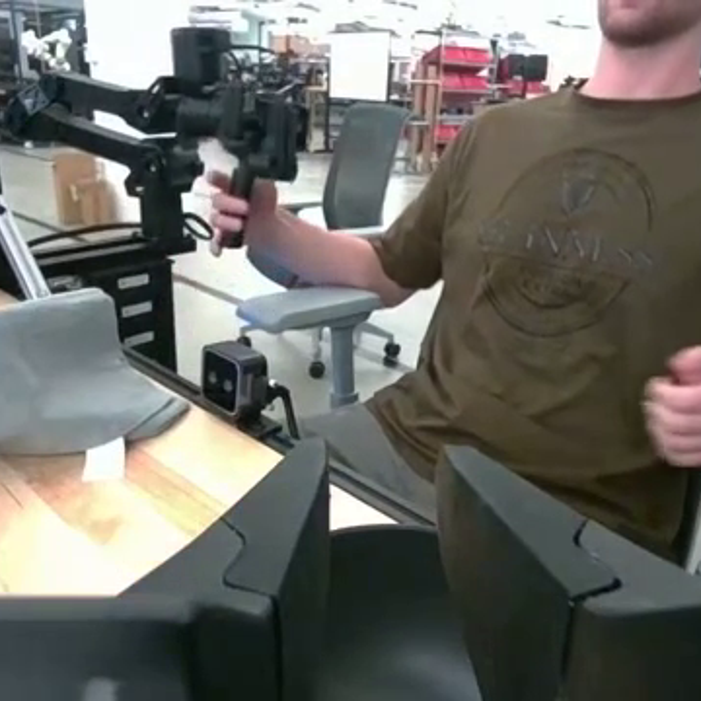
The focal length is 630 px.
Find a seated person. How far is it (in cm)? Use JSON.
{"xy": [614, 254], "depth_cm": 56.4}
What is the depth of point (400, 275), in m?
0.826
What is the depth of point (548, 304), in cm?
60.6
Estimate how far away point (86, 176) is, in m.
3.382
